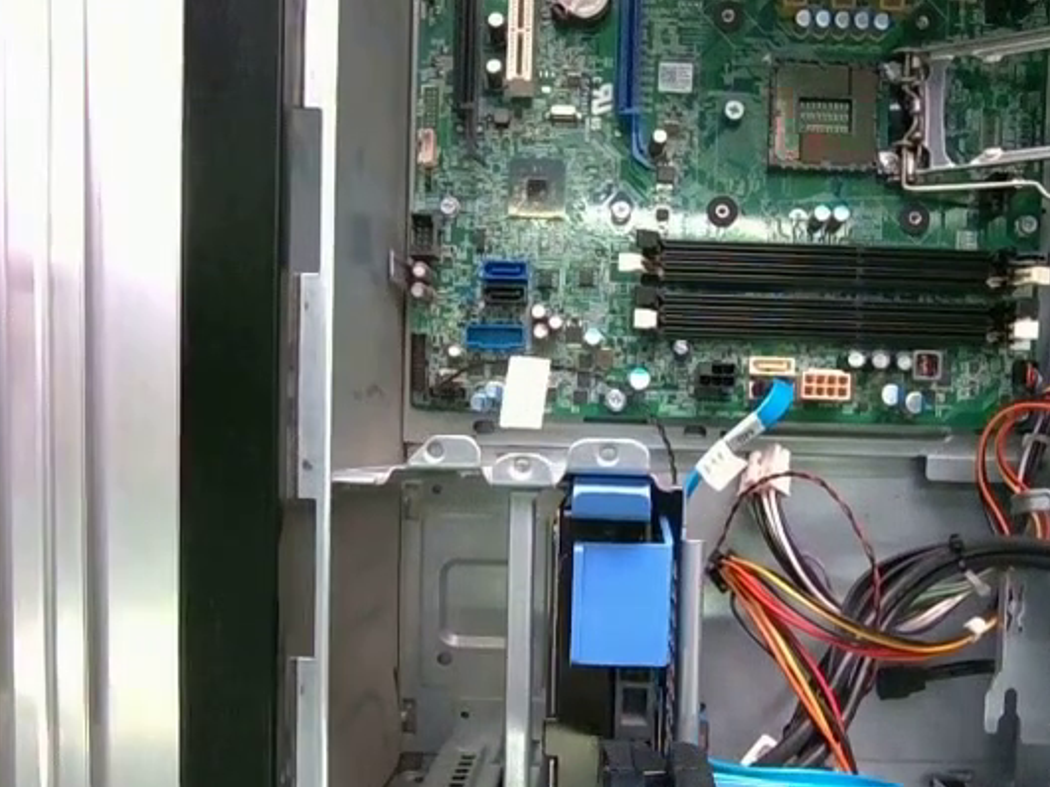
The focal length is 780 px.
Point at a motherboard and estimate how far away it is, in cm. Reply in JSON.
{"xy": [667, 204], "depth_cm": 30.4}
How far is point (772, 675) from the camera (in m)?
0.326
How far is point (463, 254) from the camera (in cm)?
30.4
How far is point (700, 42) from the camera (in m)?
0.303
